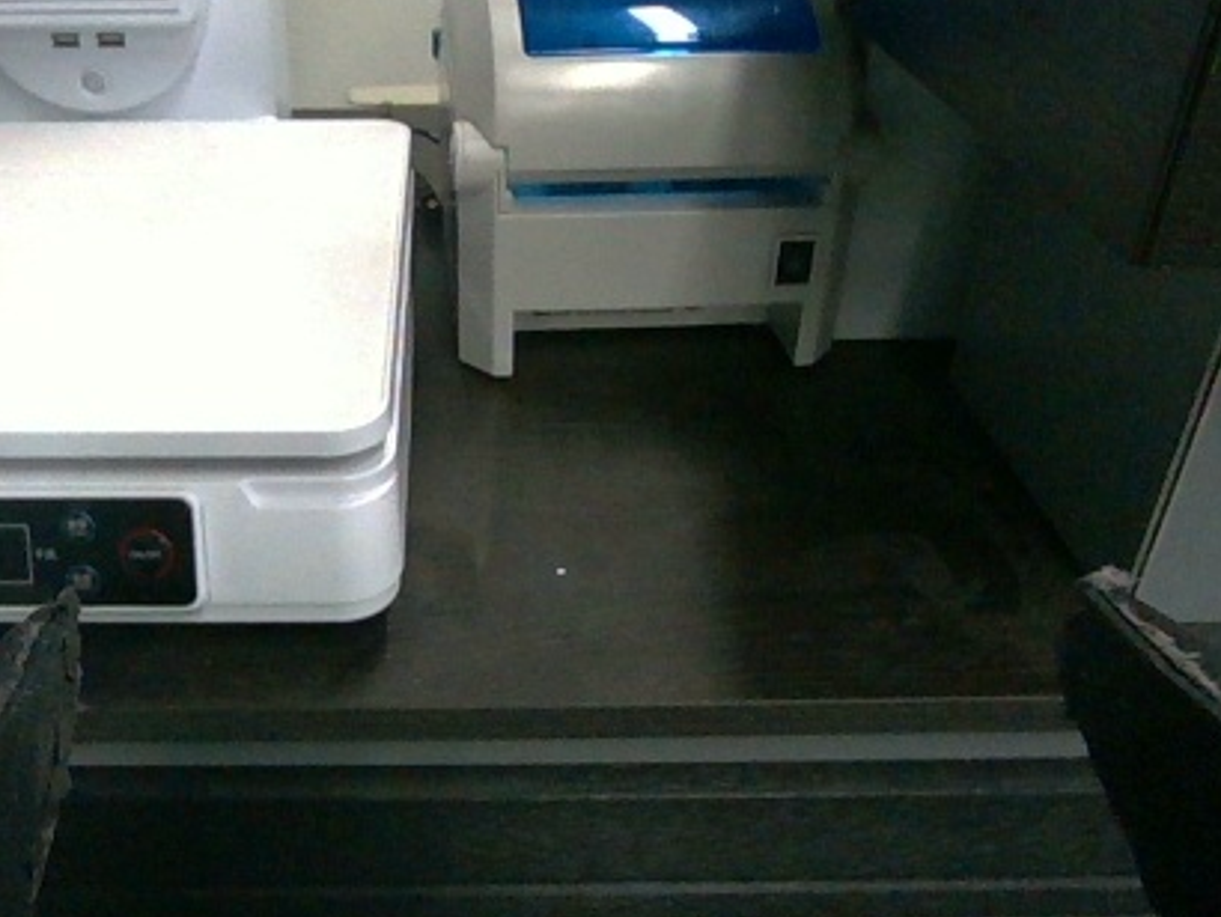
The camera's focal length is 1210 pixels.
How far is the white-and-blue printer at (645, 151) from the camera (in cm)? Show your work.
Physical size ≈ 16.6 cm
Endpoints: (453, 157), (846, 146)
Size in pixels = √((846 − 453)² + (157 − 146)²) = 393 px
Distance from the camera = focal length × physical size ÷ size in pixels = 1210 × 16.6 ÷ 393 = 51.1 cm
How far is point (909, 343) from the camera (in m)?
0.584
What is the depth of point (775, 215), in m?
0.520
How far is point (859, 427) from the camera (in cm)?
52.5
